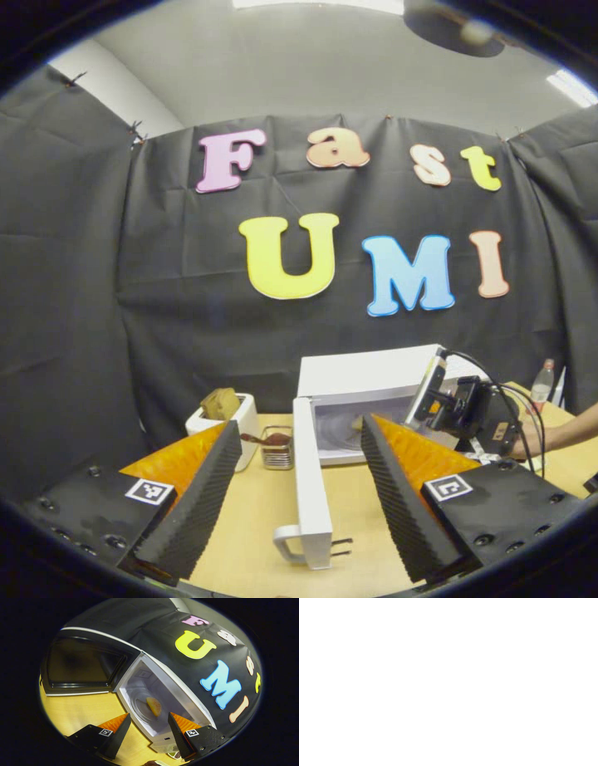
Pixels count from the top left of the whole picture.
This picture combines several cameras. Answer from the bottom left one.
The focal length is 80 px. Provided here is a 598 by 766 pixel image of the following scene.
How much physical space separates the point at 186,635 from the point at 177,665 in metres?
0.344

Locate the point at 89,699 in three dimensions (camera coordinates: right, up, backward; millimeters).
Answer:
(-234, -71, -215)

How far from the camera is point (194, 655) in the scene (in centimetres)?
45.2

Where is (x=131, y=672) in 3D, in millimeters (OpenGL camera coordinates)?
(-68, 47, -278)

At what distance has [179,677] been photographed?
1.686ft

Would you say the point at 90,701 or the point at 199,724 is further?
the point at 90,701

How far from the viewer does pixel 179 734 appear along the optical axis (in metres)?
0.072

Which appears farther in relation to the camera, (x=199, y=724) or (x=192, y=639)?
(x=192, y=639)

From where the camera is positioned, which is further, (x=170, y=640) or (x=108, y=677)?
(x=170, y=640)

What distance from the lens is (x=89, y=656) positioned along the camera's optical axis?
0.138m

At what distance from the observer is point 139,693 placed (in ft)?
1.209

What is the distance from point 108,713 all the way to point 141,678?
278 mm

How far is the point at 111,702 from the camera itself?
0.287 meters

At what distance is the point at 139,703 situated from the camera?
12.29 inches

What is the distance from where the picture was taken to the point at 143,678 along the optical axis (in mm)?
435

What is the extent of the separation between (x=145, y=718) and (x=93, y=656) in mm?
300

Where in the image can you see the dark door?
[79,664]

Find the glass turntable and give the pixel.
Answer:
(142, 710)

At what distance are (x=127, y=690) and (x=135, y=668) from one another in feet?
0.432
